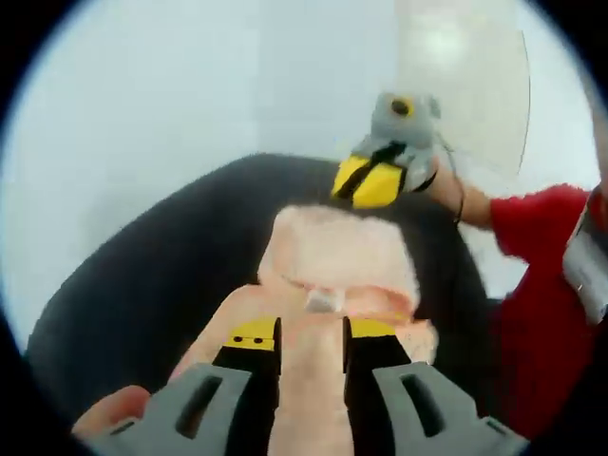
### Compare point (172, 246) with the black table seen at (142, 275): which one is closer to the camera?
the black table seen at (142, 275)

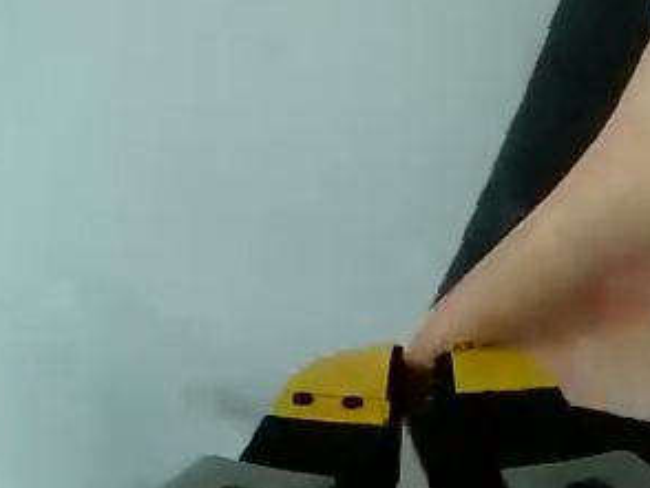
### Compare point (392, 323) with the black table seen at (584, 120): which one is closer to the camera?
the black table seen at (584, 120)

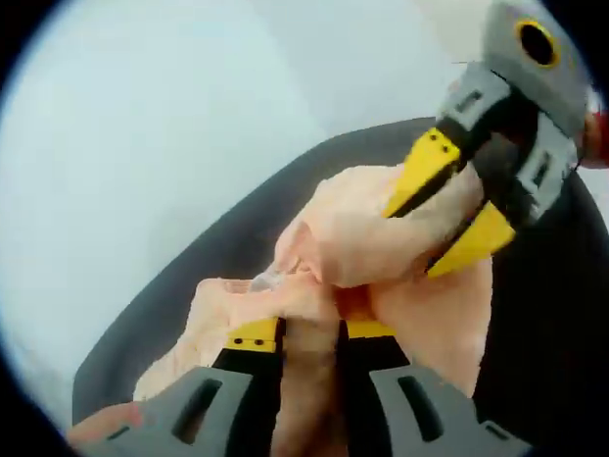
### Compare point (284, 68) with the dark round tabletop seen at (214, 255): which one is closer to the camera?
the dark round tabletop seen at (214, 255)

